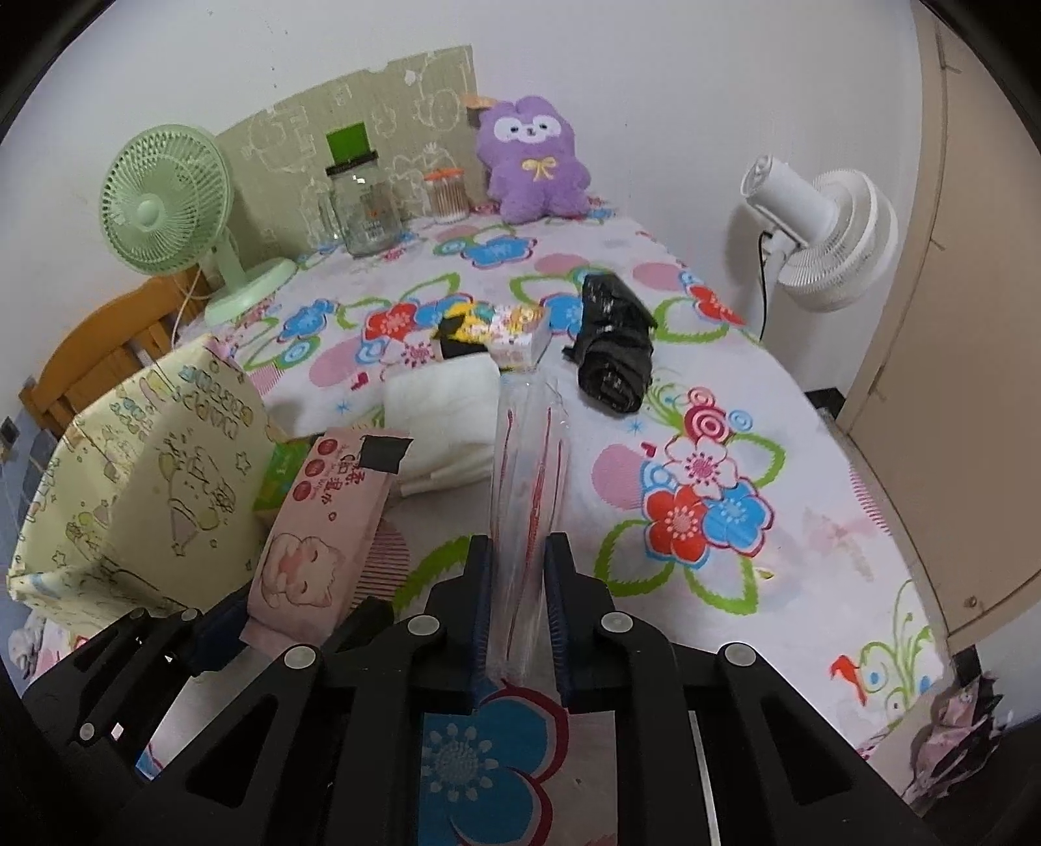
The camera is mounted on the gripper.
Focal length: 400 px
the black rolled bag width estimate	4.8 cm.
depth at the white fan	42.4 cm.
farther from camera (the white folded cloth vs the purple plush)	The purple plush.
